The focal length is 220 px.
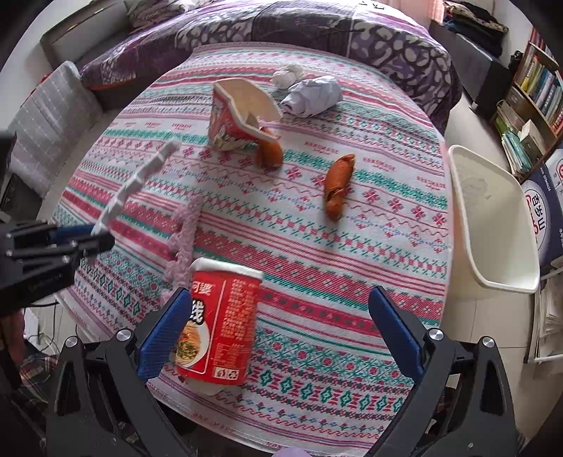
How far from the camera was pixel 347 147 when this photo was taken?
0.777 ft

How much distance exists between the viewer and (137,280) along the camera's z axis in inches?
7.23

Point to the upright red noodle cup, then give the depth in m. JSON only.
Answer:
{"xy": [222, 323], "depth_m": 0.129}

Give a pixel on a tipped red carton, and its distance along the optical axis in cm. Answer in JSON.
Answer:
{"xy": [236, 116], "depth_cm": 17.2}

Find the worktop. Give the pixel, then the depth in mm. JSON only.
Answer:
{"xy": [352, 281], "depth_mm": 174}

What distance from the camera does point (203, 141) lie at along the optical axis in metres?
0.254

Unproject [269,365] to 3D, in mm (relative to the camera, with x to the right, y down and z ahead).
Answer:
(-10, 110, 151)

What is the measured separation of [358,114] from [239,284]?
0.885ft

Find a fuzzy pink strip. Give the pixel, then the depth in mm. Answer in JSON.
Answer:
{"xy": [183, 243], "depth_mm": 188}

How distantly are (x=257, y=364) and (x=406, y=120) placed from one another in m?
0.352

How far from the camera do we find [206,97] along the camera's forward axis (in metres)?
0.299

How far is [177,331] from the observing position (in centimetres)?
8.8

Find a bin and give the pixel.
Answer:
[493, 218]

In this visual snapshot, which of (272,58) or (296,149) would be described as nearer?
(296,149)

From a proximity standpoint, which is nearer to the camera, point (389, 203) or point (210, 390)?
point (210, 390)

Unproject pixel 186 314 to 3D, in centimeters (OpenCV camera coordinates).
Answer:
(-5.0, 4.5, 10.0)

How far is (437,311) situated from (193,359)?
0.209 m

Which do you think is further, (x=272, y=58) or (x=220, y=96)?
(x=272, y=58)

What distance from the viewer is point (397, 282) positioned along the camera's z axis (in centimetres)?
17.2

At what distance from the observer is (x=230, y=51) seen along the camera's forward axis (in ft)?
1.265

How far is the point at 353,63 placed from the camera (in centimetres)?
34.2

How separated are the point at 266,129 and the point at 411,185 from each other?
17.5cm
